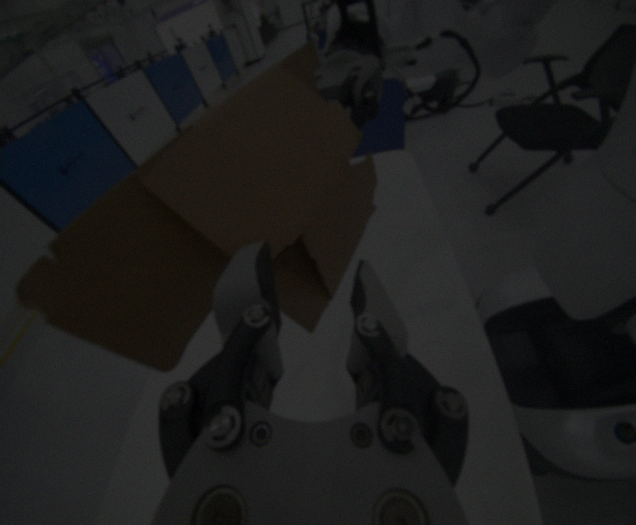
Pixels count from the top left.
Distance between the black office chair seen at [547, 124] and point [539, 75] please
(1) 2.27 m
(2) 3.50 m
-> 1
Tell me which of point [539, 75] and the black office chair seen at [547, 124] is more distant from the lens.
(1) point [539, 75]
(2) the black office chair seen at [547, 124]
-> 1
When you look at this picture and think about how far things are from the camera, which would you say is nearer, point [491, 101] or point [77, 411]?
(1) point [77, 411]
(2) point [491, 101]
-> 1
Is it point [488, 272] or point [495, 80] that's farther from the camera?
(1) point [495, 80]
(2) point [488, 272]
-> 1
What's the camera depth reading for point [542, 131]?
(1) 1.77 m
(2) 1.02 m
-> 2
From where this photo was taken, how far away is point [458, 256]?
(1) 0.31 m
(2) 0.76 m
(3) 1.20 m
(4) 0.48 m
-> 3
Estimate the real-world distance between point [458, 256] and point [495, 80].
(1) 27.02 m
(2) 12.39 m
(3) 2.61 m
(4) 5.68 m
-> 3
